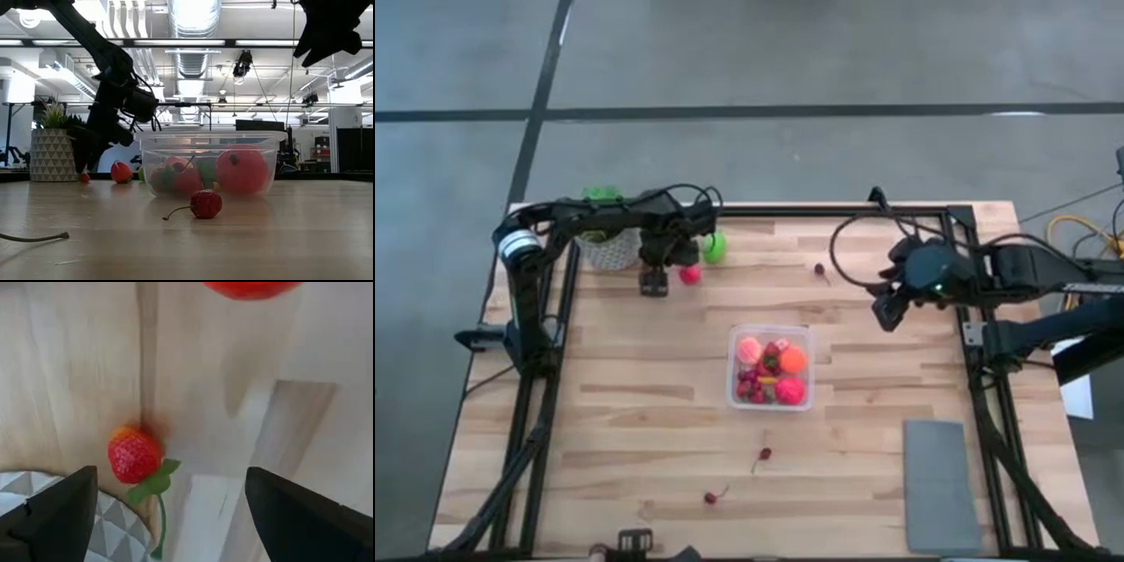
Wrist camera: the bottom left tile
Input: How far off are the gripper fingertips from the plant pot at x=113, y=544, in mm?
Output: Approx. 50 mm
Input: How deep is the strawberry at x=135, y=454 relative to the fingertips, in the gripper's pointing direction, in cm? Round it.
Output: Approx. 1 cm
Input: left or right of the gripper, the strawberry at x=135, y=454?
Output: Left
